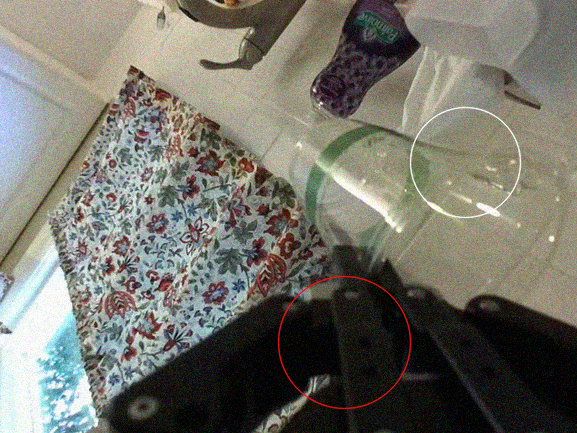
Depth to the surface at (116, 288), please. 78.5 cm
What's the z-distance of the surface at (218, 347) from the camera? 10.0 cm
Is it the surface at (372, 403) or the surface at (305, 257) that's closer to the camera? the surface at (372, 403)
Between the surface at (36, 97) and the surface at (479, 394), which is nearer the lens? the surface at (479, 394)
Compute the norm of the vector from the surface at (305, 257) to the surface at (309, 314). 39.7 cm
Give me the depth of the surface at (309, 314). 11.6 cm
